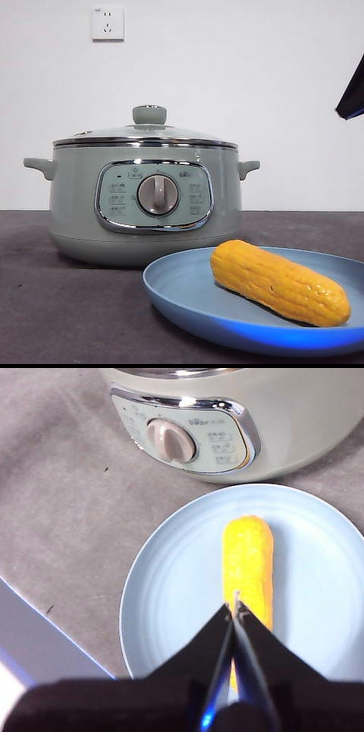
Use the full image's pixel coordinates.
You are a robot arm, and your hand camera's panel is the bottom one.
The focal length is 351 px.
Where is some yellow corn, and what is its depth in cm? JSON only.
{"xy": [248, 562], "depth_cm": 25.6}
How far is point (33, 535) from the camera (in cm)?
37.1
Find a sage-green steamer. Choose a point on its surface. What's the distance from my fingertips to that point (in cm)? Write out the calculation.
Where the fingertips would meet: pixel (233, 611), depth ≈ 13.4 cm
Sage-green steamer: pixel (305, 412), depth ≈ 25.4 cm
Forward = object depth - fingertip depth = 25.4 - 13.4 = 12.0 cm
Right of the fingertips ≈ 5.1 cm
Down from the fingertips ≈ -12.1 cm
Distance = √(forward² + right² + down²) = √(12.0² + 5.1² + (-12.1)²) = 17.8 cm
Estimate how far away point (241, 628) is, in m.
0.11
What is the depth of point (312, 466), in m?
0.33
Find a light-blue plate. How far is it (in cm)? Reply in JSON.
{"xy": [329, 591], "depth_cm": 27.2}
